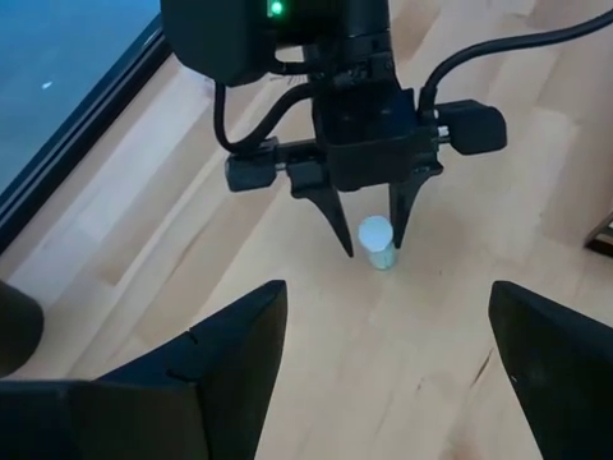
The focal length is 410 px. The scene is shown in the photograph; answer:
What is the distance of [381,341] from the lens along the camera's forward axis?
337 mm

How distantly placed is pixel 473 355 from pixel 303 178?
0.193 meters

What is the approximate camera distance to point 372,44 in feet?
0.765

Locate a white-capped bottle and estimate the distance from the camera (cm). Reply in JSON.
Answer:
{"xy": [376, 240], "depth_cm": 31.1}

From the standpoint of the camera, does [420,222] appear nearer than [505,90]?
Yes

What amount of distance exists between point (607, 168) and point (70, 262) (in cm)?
53.2

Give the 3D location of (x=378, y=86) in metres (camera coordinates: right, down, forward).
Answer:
(0.042, -0.082, 0.234)

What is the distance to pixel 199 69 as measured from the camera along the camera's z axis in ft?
0.673

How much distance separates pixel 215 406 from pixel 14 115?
8.047ft

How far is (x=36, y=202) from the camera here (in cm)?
49.1

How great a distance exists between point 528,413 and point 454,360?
0.830ft

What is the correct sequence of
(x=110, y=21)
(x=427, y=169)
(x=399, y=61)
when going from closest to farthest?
(x=427, y=169), (x=399, y=61), (x=110, y=21)

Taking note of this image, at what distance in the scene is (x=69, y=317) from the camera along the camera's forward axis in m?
0.421

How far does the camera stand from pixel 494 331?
9.8 centimetres

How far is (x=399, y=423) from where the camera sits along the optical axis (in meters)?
0.308

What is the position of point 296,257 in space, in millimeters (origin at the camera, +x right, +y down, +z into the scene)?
(-8, 26, 388)

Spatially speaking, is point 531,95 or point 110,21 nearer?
point 531,95

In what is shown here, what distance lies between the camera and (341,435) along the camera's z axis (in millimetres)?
315
